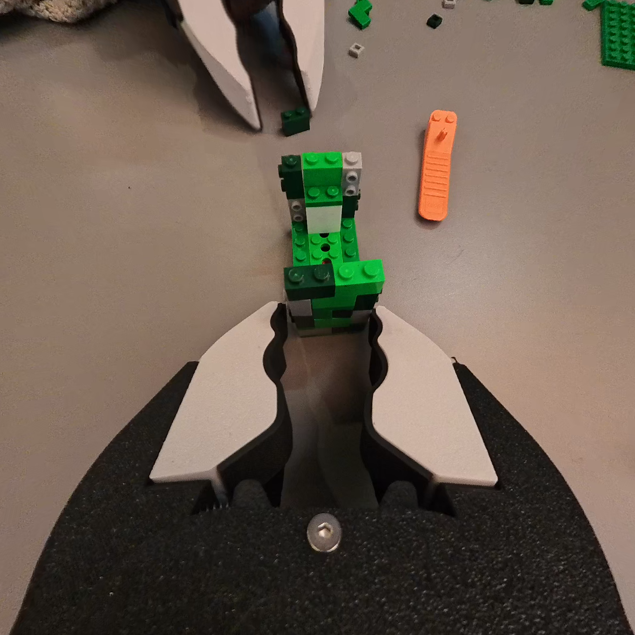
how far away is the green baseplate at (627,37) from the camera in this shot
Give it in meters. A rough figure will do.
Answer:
It's about 0.21 meters away.
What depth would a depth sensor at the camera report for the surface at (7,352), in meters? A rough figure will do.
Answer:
It's about 0.15 meters away.
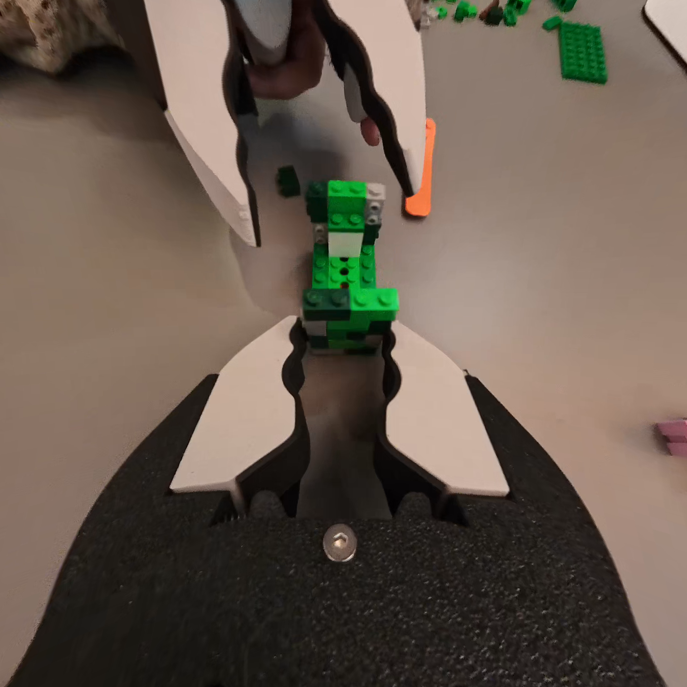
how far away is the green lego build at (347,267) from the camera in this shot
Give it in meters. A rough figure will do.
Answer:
It's about 0.14 meters away.
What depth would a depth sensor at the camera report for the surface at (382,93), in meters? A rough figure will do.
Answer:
It's about 0.12 meters away.
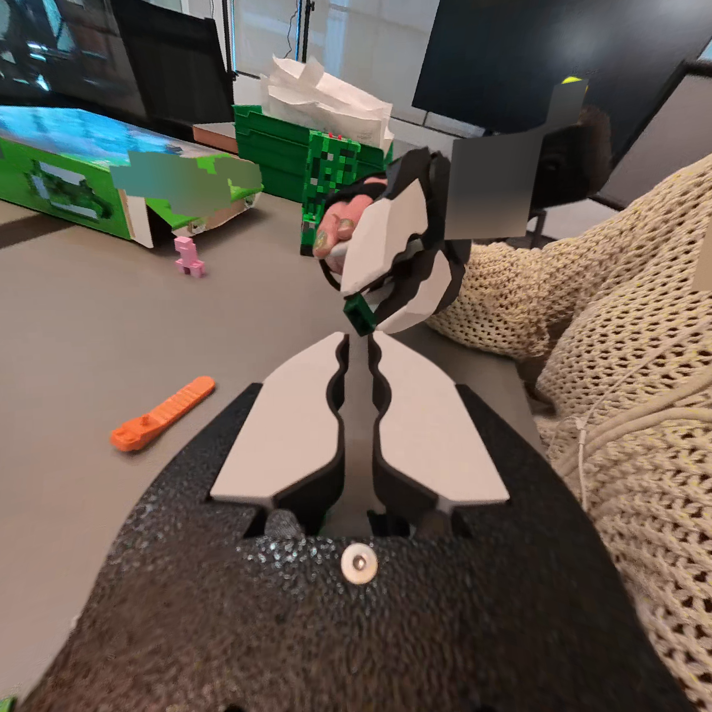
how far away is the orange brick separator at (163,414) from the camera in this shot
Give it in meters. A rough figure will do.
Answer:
It's about 0.21 meters away.
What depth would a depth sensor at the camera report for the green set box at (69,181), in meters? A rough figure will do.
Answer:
It's about 0.33 meters away.
